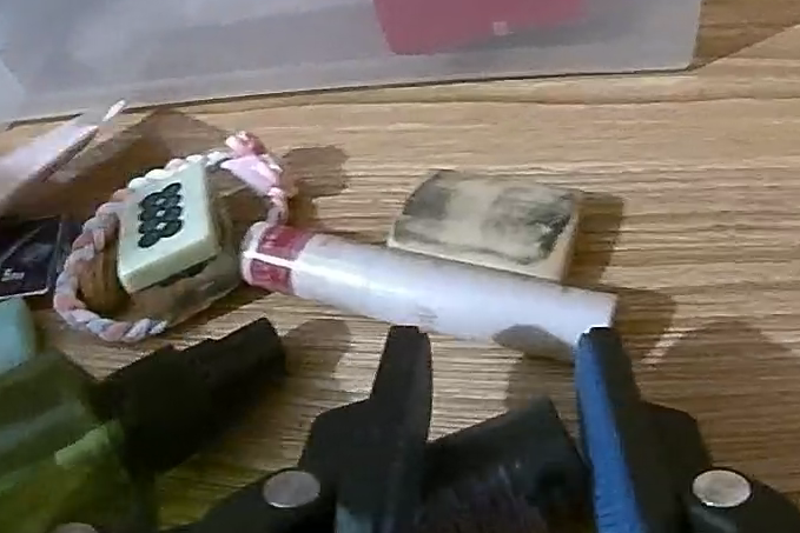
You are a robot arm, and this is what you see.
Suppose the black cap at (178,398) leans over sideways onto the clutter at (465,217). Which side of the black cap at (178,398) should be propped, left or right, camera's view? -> Right
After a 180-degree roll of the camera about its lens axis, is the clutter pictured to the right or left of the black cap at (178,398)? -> Left
